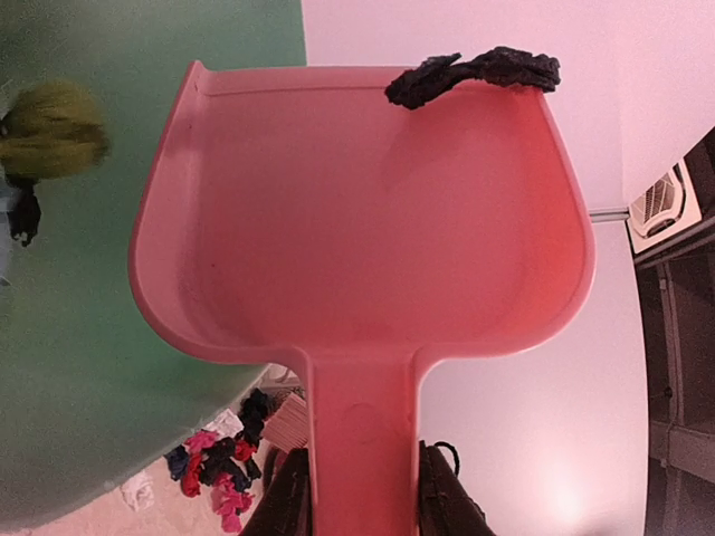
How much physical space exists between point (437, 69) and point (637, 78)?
498mm

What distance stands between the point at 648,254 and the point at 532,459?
2389 mm

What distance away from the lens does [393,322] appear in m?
0.125

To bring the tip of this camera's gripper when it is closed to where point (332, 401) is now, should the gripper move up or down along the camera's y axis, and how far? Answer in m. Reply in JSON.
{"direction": "up", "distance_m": 0.023}

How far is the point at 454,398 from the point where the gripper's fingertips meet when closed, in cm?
92.9

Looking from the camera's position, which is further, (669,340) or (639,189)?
(669,340)

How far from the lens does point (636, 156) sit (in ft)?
2.092

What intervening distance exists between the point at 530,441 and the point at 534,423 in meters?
0.050

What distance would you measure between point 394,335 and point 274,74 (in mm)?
117

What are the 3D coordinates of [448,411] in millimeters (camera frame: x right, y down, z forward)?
(229, 363, 943)

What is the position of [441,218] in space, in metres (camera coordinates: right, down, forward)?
(0.029, -0.017, 0.134)

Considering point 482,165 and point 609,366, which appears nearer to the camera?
point 482,165

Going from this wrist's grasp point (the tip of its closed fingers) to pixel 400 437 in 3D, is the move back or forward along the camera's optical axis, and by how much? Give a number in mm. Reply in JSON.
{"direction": "back", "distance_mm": 17}

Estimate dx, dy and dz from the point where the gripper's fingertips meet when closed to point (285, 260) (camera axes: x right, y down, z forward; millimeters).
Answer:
(-26, -53, 38)

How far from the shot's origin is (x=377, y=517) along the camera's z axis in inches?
2.86

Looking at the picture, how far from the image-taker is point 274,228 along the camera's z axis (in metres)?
0.135

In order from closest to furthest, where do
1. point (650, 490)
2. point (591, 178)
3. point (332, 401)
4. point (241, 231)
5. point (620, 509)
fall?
point (332, 401) → point (241, 231) → point (591, 178) → point (620, 509) → point (650, 490)

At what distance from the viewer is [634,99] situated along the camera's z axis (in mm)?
462

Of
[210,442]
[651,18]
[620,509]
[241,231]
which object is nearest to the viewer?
[241,231]

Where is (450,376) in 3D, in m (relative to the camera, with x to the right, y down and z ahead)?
(0.234, 0.274, 0.958)

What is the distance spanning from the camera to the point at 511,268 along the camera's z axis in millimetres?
127

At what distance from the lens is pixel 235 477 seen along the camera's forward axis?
1.718ft

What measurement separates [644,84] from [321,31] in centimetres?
45.9

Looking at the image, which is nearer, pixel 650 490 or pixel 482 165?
pixel 482 165

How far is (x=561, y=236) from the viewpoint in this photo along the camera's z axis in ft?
0.370

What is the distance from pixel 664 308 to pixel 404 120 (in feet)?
12.000

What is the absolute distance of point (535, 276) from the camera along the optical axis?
0.123 m
